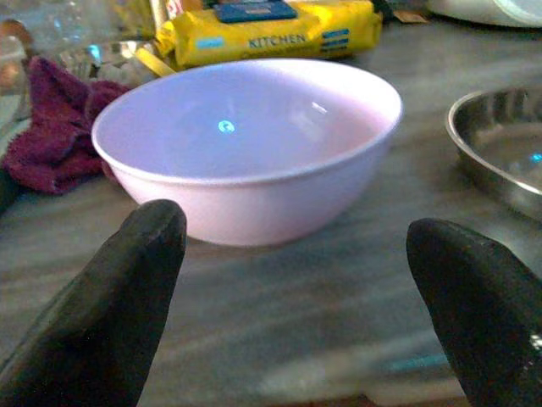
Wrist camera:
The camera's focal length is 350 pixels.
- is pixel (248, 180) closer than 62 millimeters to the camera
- No.
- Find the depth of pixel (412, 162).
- Approx. 220 millimeters.
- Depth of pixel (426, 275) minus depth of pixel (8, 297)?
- Approx. -70 millimeters.
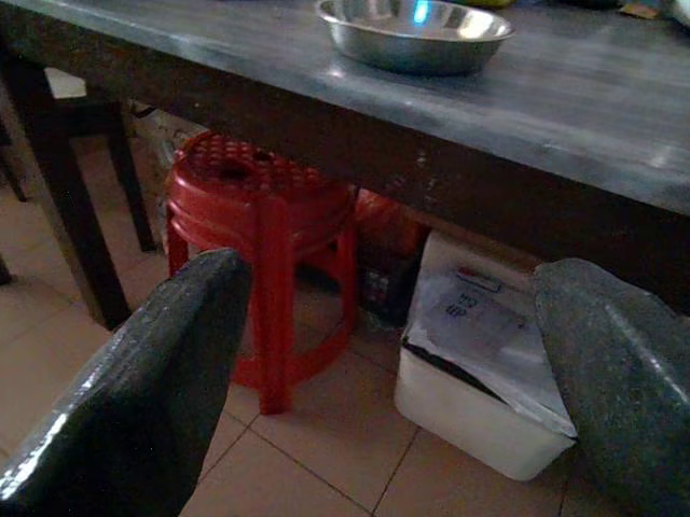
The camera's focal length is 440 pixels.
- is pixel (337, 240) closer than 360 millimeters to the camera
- No.
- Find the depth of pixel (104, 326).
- Approx. 995 millimeters.
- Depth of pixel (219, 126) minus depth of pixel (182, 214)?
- Approx. -254 millimeters.
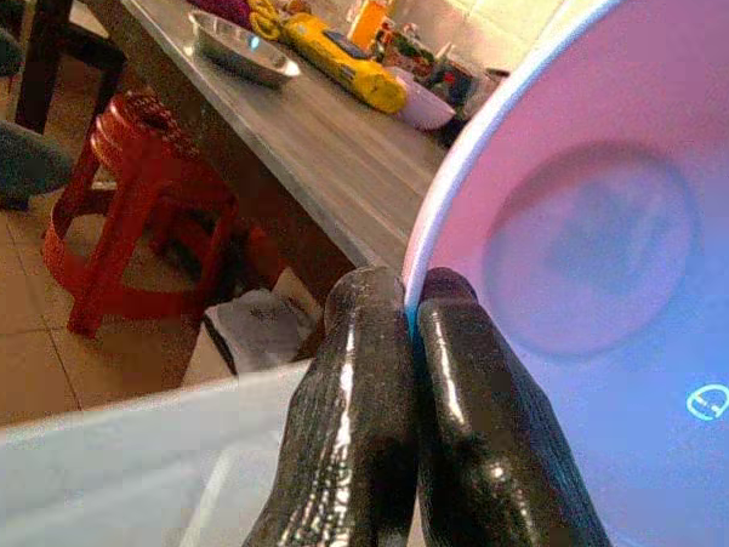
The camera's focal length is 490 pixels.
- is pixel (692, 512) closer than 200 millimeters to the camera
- Yes.
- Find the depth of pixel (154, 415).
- Approx. 176 millimeters.
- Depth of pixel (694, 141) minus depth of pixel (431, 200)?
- Approx. 43 millimeters.
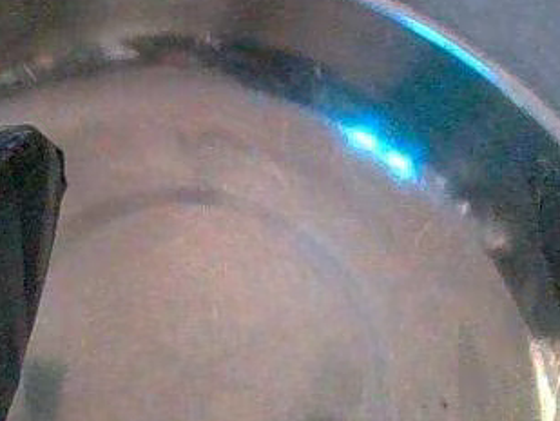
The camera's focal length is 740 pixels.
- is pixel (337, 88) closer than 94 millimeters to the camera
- No.
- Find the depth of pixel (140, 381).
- Approx. 130 millimeters.
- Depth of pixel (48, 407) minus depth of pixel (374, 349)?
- Approx. -22 millimeters.
